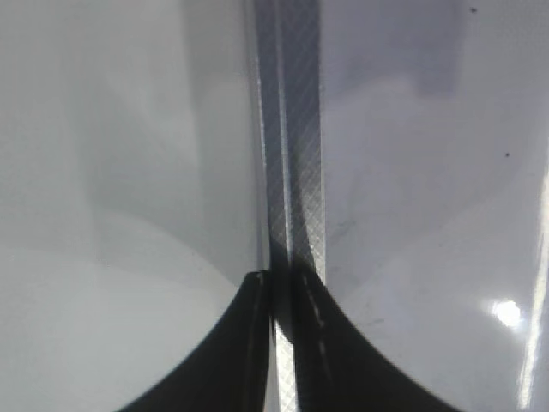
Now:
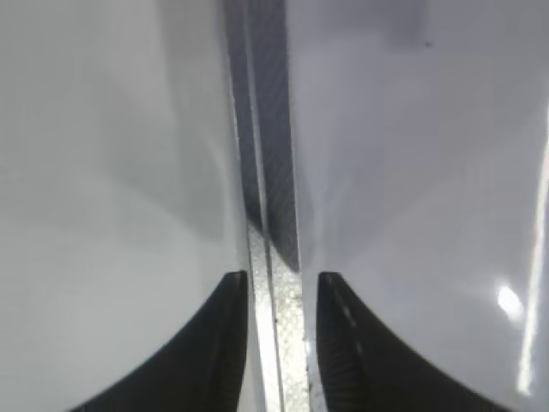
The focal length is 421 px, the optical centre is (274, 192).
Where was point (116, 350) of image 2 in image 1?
[109, 344]
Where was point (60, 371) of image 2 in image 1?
[45, 366]
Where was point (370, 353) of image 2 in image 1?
on the gripper
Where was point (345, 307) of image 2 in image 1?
on the gripper
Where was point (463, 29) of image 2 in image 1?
out of view
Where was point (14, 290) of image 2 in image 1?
out of view
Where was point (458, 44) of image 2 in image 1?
out of view
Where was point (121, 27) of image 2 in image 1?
out of view
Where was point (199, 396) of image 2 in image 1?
on the gripper
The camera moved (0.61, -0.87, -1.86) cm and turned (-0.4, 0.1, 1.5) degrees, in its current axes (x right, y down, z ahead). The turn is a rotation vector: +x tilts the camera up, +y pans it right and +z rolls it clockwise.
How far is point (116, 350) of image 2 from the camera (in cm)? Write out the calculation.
In image 1: (109, 344)
Lens distortion: small
Corrected for the turn = (109, 344) rotated by (0.4, -0.1, -1.5) degrees = (113, 345)
Disparity in y = 345 − 350 = -5 px, too small to triangulate
Depth by eye ≈ 14.5 cm
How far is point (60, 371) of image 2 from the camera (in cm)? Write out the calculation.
In image 1: (45, 366)
Lens distortion: small
Corrected for the turn = (45, 366) rotated by (0.4, -0.1, -1.5) degrees = (49, 369)
Disparity in x = 49 − 60 = -11 px
Pixels from centre = 49 − 274 = -225 px
Depth = (focal length × move right − pixels from centre × move ahead) ÷ disparity = (421 × 0.61 − (-225) × (-1.86)) ÷ (-11) = (256.81 − 418.5) ÷ (-11) = -161.69 ÷ (-11) = 14.7 cm
